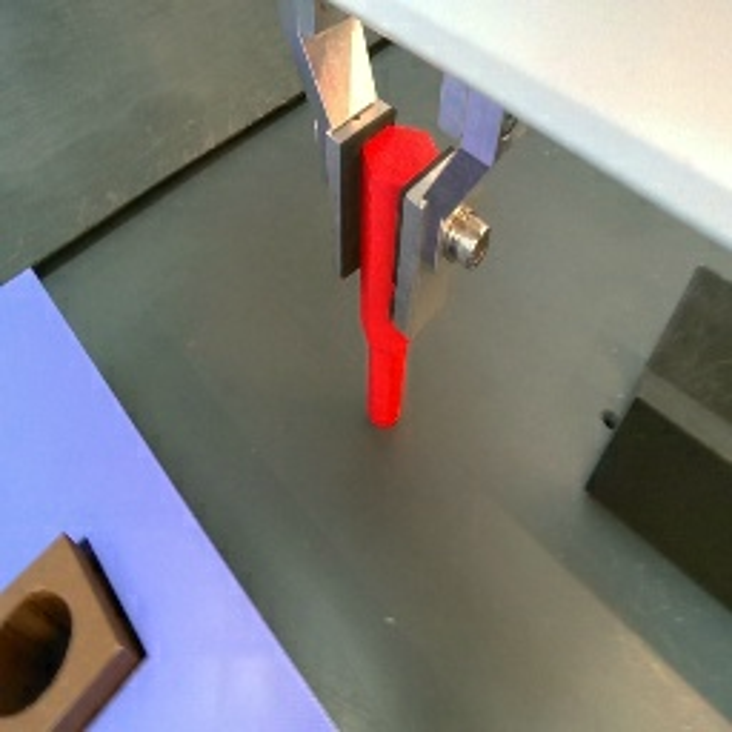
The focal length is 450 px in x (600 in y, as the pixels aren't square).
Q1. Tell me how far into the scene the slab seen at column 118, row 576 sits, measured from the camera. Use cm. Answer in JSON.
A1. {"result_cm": 12}

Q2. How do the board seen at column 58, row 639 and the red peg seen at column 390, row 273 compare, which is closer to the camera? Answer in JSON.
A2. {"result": "board"}

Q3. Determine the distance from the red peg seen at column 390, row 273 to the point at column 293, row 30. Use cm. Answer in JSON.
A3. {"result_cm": 6}

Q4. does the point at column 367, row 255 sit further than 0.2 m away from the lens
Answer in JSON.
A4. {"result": false}

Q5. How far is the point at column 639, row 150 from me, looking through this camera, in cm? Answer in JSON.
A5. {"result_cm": 6}

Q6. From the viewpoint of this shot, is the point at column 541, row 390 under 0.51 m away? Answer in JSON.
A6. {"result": true}

